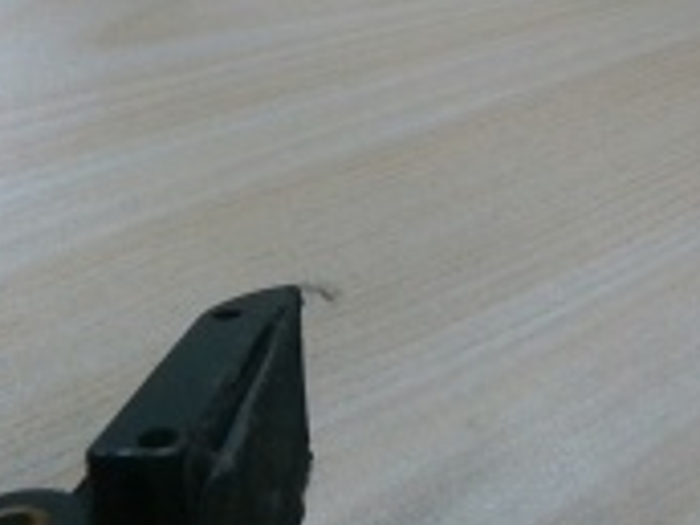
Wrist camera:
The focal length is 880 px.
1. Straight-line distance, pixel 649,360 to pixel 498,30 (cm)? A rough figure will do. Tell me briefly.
The distance separating pixel 649,360 and pixel 498,30 is roughly 10 cm.
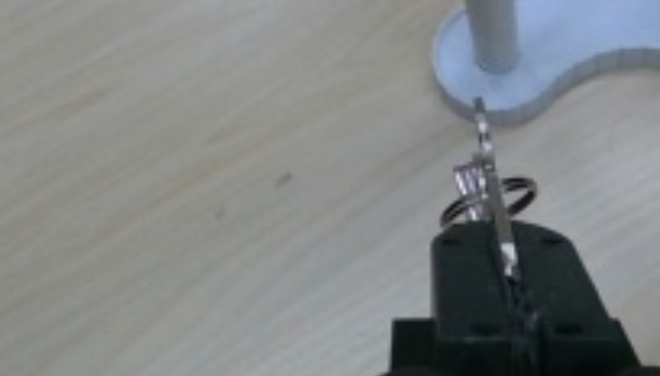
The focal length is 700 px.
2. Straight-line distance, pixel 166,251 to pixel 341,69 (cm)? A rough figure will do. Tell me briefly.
The distance separating pixel 166,251 and pixel 341,69 is roughly 12 cm.
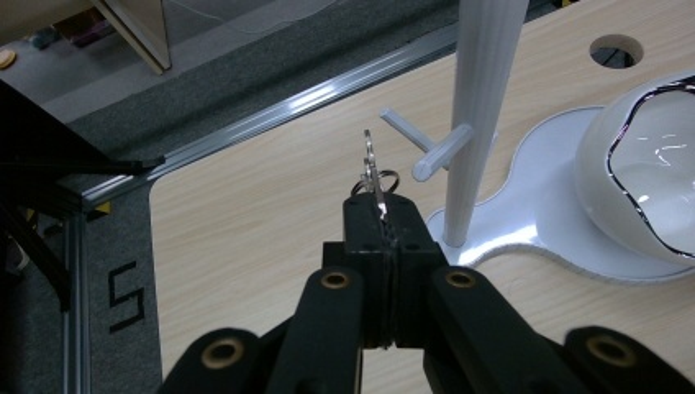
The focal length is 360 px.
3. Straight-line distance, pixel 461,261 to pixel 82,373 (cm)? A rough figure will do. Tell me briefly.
The distance separating pixel 461,261 and pixel 82,373 is roughly 122 cm.
